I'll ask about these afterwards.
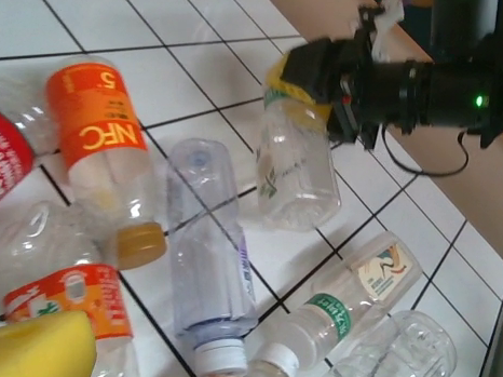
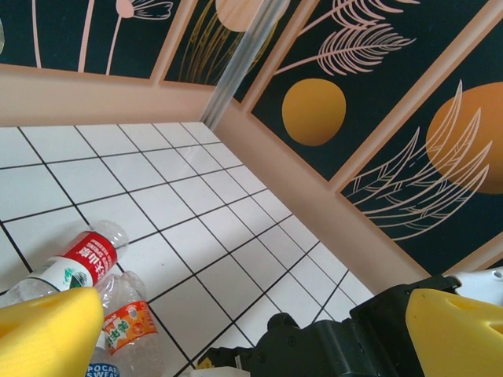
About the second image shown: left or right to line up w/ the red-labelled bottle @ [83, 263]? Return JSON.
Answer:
{"answer": "left"}
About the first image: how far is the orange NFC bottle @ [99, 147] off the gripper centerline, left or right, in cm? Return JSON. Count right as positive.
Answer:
{"right_cm": -13.6}
